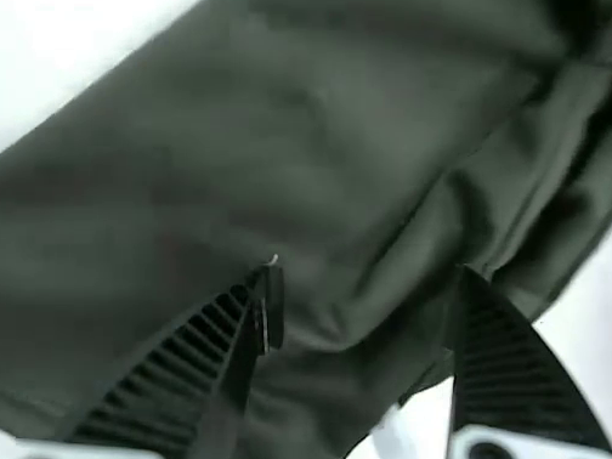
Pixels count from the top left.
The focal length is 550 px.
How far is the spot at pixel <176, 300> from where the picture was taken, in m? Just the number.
0.160

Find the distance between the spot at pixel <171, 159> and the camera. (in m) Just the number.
0.142

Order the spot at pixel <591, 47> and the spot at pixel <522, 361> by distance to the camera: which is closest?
spot at pixel <522, 361>

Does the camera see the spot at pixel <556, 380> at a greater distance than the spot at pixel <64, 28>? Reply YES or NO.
NO

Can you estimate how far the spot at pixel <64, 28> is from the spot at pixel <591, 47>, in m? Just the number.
0.130

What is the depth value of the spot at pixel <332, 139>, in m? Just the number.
0.141

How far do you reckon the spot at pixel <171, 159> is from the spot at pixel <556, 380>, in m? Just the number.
0.101

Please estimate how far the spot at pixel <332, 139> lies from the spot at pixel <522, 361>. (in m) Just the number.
0.071

